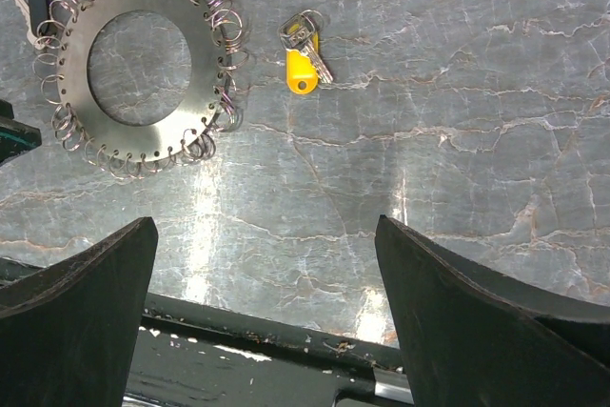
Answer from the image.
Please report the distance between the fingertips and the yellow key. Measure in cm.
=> 16.6 cm
